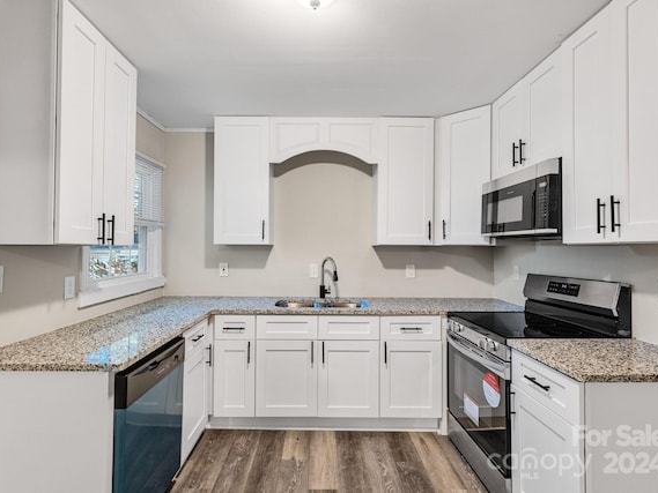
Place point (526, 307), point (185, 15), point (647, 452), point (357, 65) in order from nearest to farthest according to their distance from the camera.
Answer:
point (647, 452)
point (185, 15)
point (357, 65)
point (526, 307)

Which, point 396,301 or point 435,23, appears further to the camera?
point 396,301

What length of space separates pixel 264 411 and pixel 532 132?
255cm

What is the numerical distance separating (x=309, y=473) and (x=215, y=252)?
1.96 meters

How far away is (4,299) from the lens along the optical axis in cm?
168

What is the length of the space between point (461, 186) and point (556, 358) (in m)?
1.71

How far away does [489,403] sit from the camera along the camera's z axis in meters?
2.14

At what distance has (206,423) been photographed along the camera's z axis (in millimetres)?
2848

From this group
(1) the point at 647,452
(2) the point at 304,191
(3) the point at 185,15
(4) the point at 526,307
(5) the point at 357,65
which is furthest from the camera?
(2) the point at 304,191

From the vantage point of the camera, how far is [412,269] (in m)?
3.54

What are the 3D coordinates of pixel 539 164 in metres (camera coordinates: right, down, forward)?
(1.17, -0.46, 2.24)

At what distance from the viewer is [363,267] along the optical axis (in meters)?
3.52

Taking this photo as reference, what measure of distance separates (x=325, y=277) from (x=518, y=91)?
202cm

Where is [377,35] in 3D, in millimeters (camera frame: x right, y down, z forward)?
(240, -1052, 1978)

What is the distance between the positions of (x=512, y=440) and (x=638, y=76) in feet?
5.50

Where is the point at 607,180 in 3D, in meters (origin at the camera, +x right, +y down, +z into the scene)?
(1.21, -0.29, 1.75)

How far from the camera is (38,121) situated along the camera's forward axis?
1616mm

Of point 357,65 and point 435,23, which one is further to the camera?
point 357,65

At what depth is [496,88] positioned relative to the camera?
8.71ft

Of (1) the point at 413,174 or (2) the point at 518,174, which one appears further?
(1) the point at 413,174

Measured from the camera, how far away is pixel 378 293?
11.6 ft

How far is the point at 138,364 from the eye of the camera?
1691 millimetres

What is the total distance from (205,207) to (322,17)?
213 centimetres
